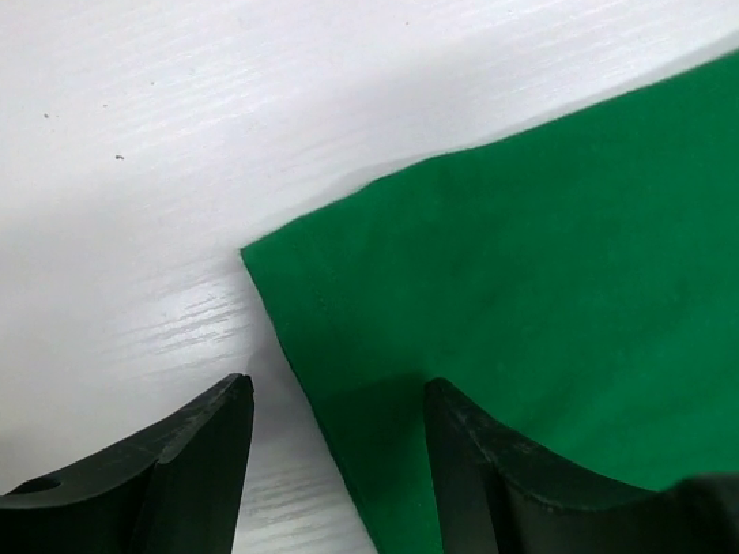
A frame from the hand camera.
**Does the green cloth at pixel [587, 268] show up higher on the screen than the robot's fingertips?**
yep

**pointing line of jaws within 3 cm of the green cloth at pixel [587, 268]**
nope

